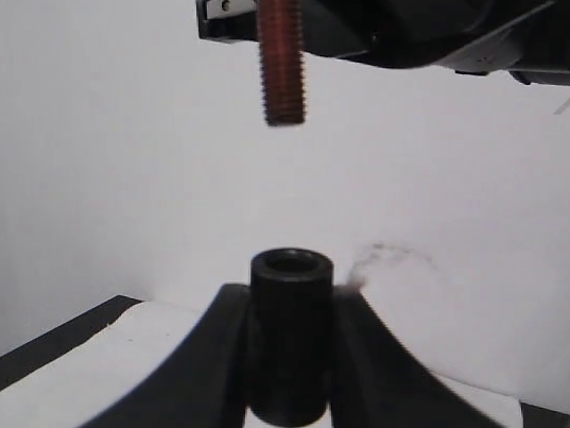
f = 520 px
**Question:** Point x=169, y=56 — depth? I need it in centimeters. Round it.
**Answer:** 68cm or so.

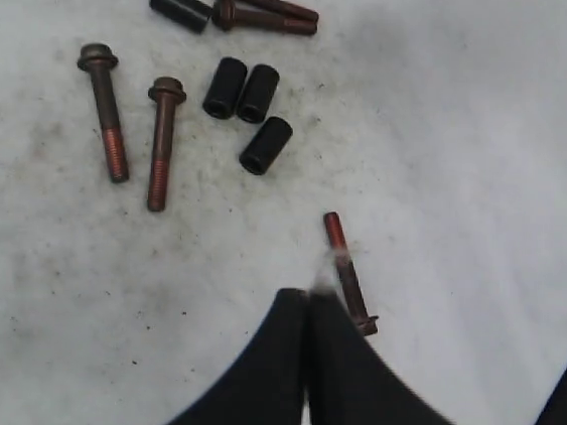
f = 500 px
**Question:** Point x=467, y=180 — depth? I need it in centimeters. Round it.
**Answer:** 36cm or so.

